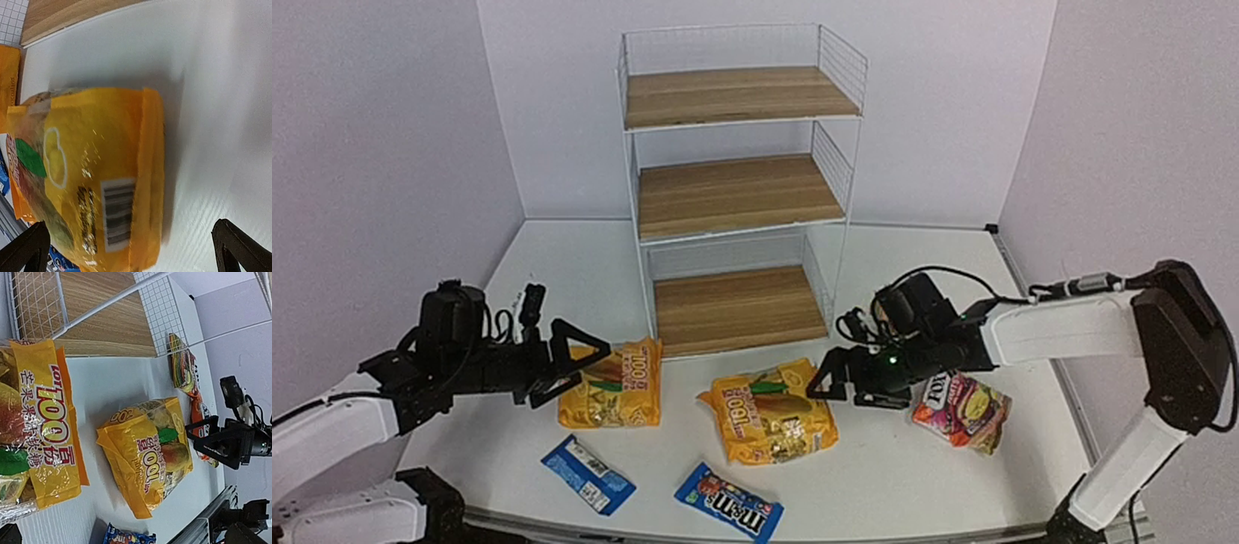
**Question:** Check if point (4, 382) is closer to camera than point (85, 432).
**Answer:** yes

**Question:** Give me the range from the camera to point (58, 458). I need it in cm.
**Answer:** 17.2

**Question:** Okay, point (202, 507) versus point (79, 543): which one's closer to the camera?
**Answer:** point (79, 543)

**Question:** Point (118, 398) — depth, in cm?
**Answer:** 35.9

**Question:** If I'm looking through this camera, how far away is point (172, 527), in cm?
**Answer:** 43.2

**Question:** From point (118, 398), how far is point (202, 507), in cm?
**Answer:** 39.5

